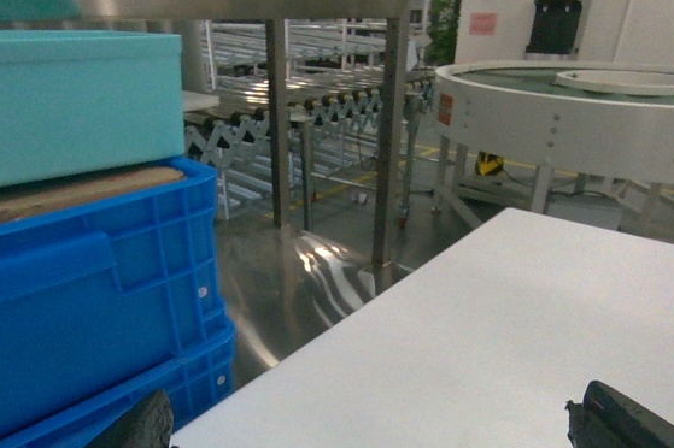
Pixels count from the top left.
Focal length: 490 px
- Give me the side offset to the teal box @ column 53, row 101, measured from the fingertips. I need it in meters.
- left by 0.221 m
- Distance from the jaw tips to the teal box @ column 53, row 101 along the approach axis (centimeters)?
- 32.4 cm
